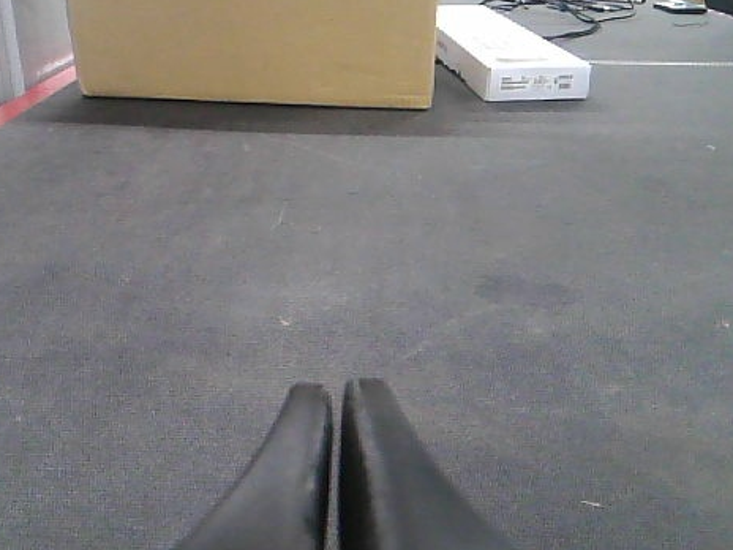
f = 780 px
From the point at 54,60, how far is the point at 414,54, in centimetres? That's roughly 54.7 cm.
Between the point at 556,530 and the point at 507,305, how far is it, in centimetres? approx 20.2 cm
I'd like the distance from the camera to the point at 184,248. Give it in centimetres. The camera is 59.8 cm from the point at 184,248.
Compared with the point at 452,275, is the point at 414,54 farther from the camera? yep
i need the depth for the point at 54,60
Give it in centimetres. The camera is 112.9 cm from the point at 54,60.
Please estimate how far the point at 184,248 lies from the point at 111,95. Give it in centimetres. I get 50.0 cm.
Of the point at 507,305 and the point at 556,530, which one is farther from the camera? The farther one is the point at 507,305.
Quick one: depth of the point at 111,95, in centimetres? Somewhere near 100.7 cm.
